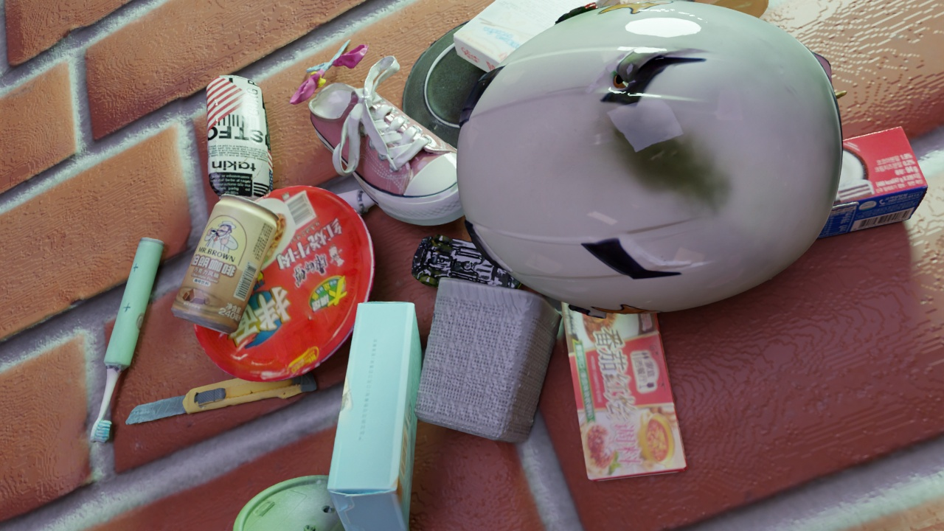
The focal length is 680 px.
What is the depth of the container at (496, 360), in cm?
55.4
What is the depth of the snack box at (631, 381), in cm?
54.5
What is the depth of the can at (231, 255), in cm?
60.9
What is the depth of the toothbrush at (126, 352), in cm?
72.7
